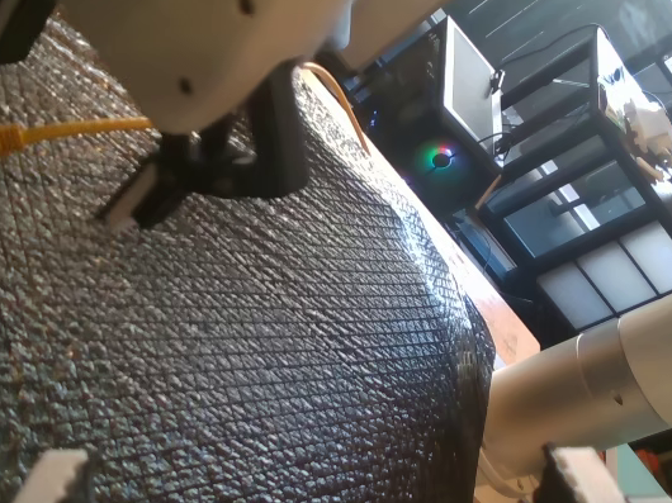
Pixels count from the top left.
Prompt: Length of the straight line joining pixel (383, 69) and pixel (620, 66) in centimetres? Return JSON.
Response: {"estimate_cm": 63.3}

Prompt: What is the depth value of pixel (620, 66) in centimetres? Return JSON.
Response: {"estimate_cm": 206.5}

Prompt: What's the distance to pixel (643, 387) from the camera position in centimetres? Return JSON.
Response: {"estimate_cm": 58.1}

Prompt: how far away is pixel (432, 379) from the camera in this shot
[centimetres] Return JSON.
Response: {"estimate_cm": 51.8}

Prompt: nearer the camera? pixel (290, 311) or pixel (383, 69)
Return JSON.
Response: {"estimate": "pixel (290, 311)"}

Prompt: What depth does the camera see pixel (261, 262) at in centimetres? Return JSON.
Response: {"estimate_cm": 44.0}

